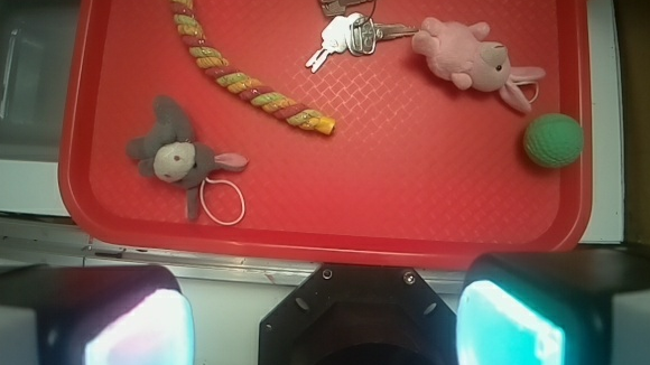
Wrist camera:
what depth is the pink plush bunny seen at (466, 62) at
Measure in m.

0.271 m

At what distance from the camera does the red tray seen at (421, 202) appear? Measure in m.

0.287 m

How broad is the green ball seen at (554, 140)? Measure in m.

0.042 m

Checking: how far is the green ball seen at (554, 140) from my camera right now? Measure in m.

0.264 m

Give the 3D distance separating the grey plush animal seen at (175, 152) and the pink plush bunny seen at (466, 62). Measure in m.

0.221 m

